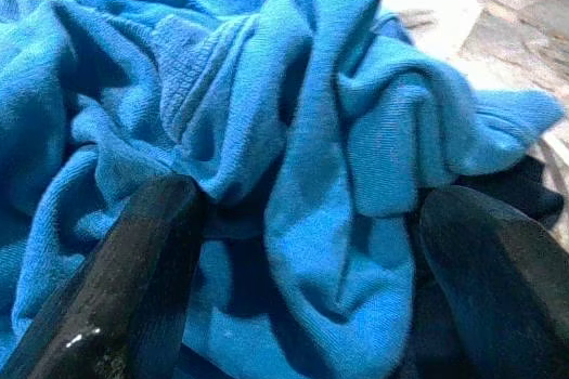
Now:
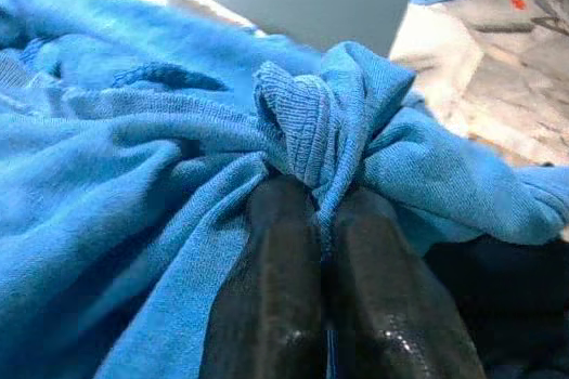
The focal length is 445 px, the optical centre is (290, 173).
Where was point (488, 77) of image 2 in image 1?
[485, 33]
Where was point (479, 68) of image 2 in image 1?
[476, 24]
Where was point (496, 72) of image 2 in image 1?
[494, 28]
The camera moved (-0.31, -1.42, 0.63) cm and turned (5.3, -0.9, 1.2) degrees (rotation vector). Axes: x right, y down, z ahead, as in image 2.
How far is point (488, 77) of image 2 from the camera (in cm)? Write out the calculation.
In image 1: (485, 33)
Lens distortion: small
With the camera's turn undone = (485, 33) rotated by (-5.3, 0.9, -1.2) degrees = (486, 72)
Disparity in y = 72 - 77 = -5 px, too small to triangulate
Estimated depth ≈ 124.9 cm
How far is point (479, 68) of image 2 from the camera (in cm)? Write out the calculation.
In image 1: (476, 24)
Lens distortion: small
With the camera's turn undone = (476, 24) rotated by (-5.3, 0.9, -1.2) degrees = (477, 64)
Disparity in y = 64 - 68 = -4 px, too small to triangulate
Estimated depth ≈ 126.9 cm
